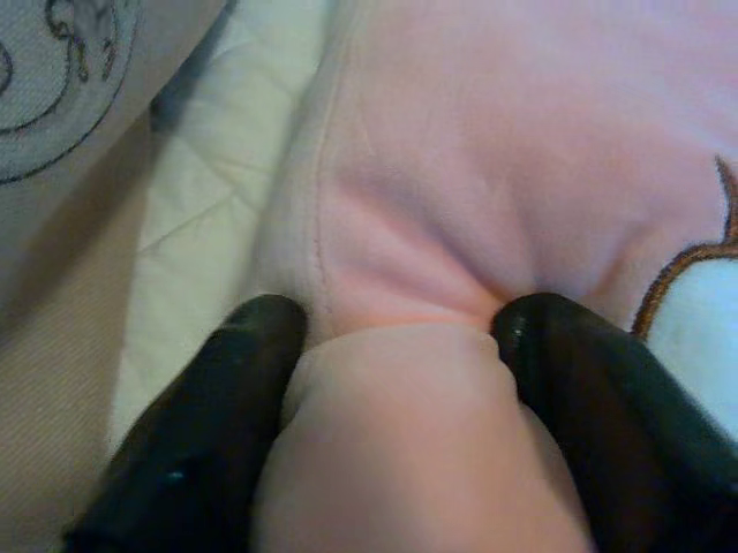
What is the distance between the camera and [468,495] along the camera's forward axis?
0.201ft

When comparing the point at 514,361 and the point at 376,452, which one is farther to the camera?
the point at 514,361

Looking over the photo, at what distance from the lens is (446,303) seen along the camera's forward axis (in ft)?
0.307

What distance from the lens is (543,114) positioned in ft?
0.310

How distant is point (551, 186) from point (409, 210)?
0.091 feet

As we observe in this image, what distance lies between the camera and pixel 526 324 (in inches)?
3.49

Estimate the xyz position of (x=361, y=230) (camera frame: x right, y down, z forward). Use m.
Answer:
(-0.003, -0.010, 0.094)

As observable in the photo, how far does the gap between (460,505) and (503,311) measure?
0.131 ft

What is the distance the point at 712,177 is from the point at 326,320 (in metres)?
0.083

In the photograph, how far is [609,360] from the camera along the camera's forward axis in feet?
0.227

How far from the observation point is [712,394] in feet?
0.267

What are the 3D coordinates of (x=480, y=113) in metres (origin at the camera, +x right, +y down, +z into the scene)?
(0.021, -0.034, 0.096)

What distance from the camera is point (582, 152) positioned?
0.092 m

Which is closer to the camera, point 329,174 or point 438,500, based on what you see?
point 438,500

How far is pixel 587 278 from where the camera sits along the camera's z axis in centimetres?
9.0

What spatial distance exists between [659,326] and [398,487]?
58mm

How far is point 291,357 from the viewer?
83mm

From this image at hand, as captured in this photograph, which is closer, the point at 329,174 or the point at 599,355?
the point at 599,355

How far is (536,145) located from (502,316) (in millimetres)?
34

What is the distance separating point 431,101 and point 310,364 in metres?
0.059

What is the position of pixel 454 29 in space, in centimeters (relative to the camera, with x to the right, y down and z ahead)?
(1.8, -5.6, 10.4)
